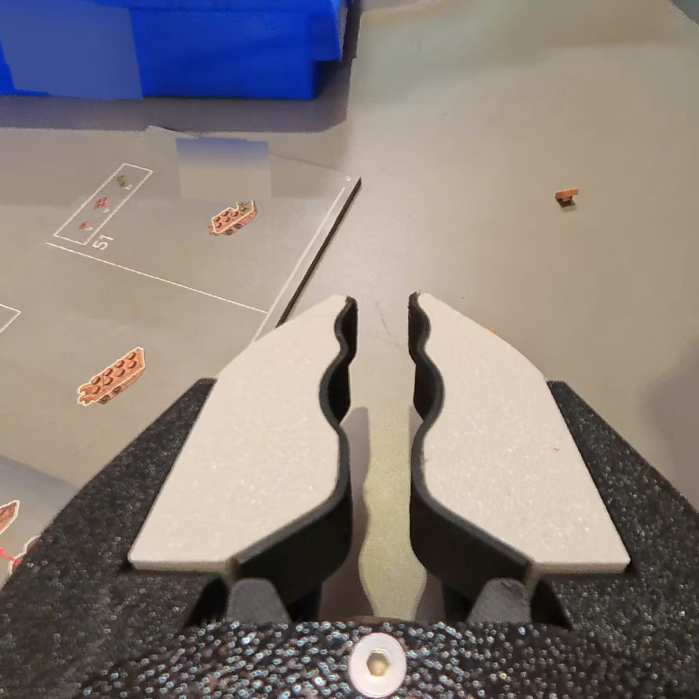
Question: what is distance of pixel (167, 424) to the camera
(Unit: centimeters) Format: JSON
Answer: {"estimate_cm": 8.6}

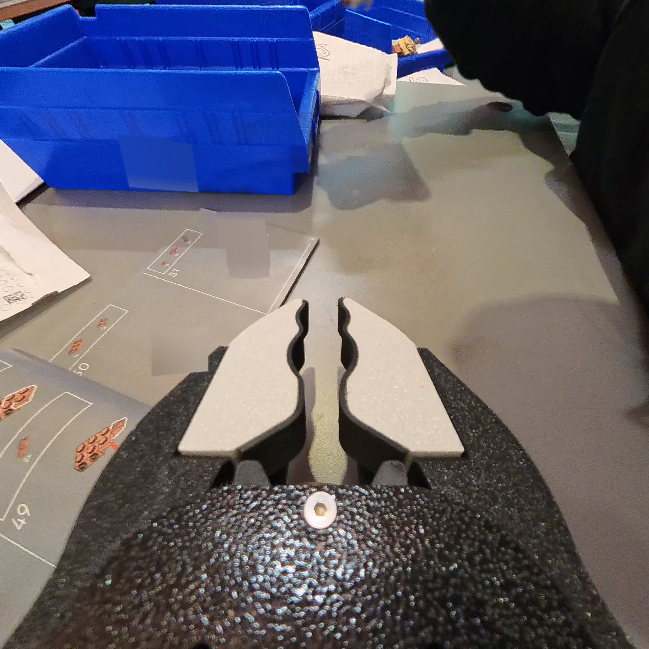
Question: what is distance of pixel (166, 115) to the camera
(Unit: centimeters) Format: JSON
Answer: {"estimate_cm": 22.4}

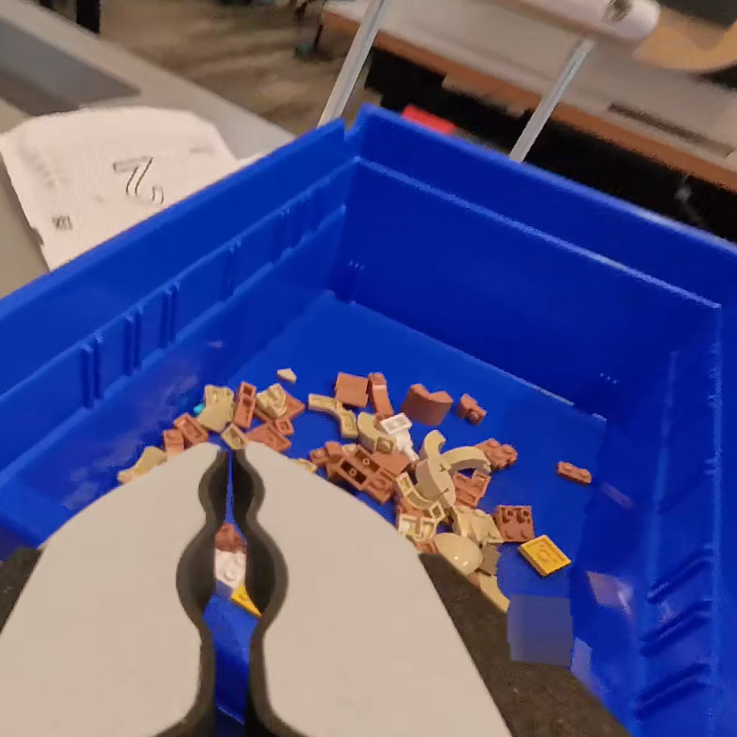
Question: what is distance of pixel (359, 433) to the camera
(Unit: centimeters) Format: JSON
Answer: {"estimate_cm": 31.5}

